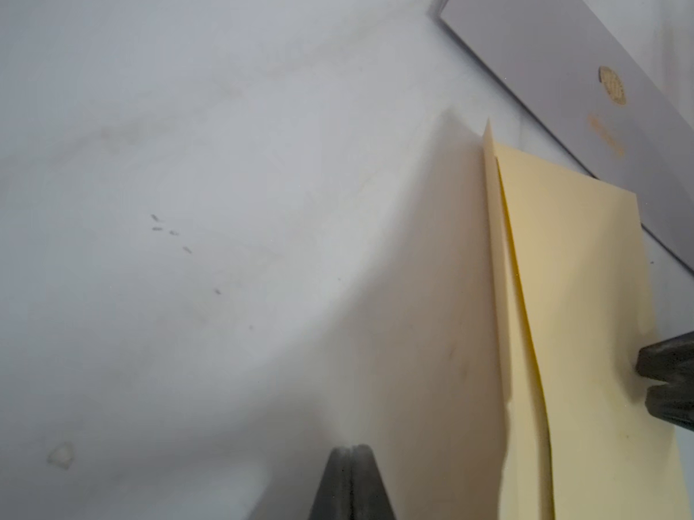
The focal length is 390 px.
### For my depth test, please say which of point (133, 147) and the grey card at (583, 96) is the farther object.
The grey card at (583, 96)

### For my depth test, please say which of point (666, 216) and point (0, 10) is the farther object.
Point (666, 216)

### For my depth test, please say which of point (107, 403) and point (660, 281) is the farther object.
Point (660, 281)

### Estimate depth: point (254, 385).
98mm

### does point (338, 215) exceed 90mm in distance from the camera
Yes

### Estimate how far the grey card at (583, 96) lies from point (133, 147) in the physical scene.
216mm

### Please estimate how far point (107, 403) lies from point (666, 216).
274mm

